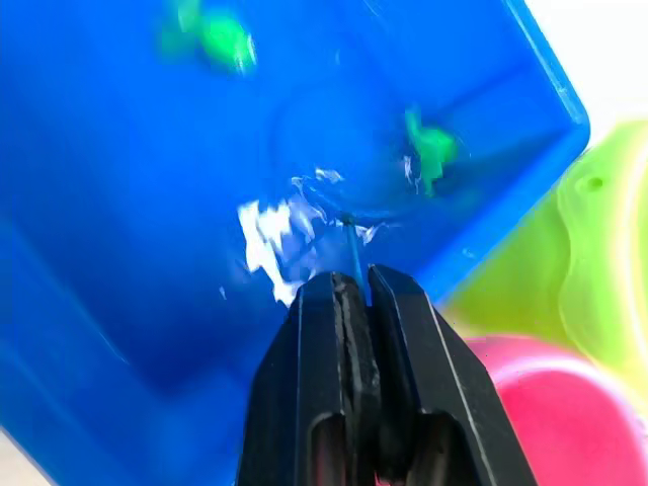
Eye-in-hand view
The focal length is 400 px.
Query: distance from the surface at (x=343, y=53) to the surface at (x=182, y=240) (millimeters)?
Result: About 116 mm.
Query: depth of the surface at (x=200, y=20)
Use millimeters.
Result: About 162 mm.
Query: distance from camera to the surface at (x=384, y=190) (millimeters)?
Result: About 187 mm.
